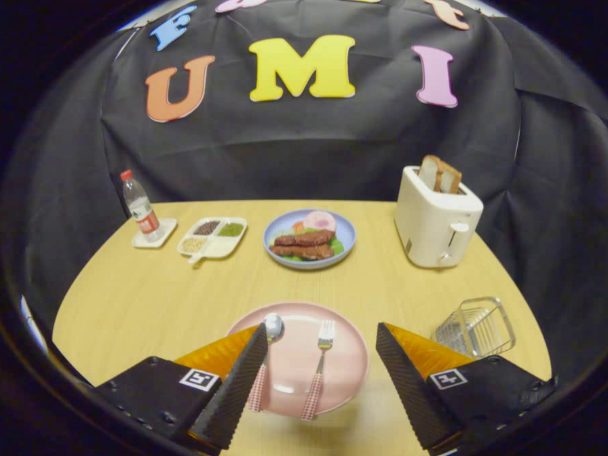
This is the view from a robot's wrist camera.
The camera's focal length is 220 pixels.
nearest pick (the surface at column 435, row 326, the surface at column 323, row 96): The surface at column 435, row 326
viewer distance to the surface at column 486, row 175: 61.8 cm
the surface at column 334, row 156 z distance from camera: 66.5 cm
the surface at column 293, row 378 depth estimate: 22.1 cm
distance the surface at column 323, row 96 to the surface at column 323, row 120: 9.3 cm
